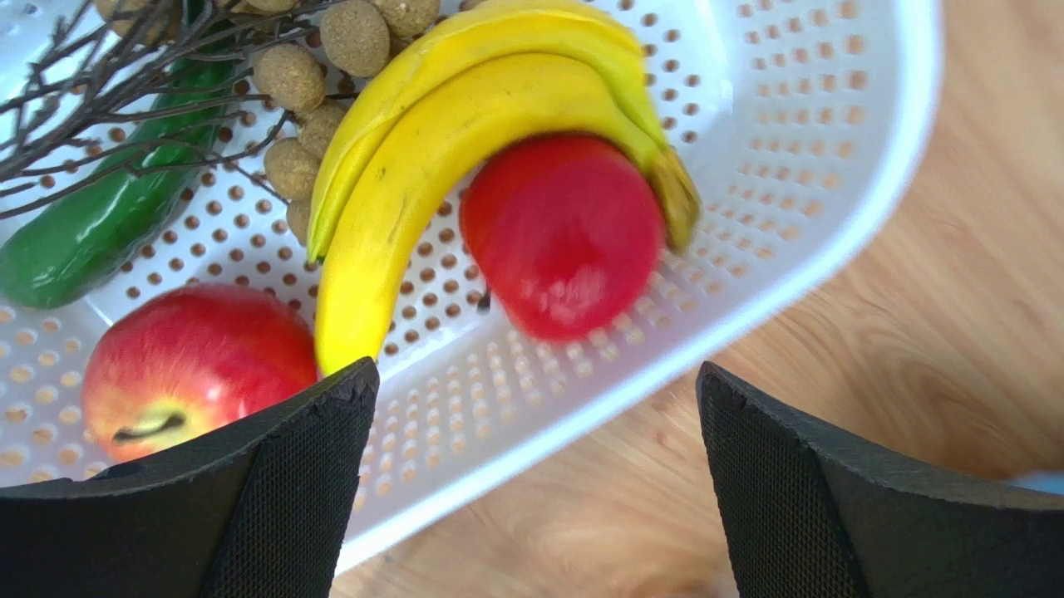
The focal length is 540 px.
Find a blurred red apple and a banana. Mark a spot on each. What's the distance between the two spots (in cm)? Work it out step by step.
Blurred red apple: pixel (562, 237), depth ≈ 18.5 cm
Banana: pixel (412, 187), depth ≈ 17.9 cm
Offset in the image plane ≈ 5.3 cm
Depth offset = 18.5 − 17.9 = 0.6 cm
Total distance = √(offset in the image plane² + depth offset²) = √(5.3² + 0.6²) = 5.3 cm
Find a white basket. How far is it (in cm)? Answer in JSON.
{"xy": [812, 237], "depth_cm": 19.7}
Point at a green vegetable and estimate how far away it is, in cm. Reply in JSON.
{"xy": [87, 237], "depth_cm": 20.6}
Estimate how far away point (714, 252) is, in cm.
22.5
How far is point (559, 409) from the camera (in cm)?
19.8
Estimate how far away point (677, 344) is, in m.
0.194
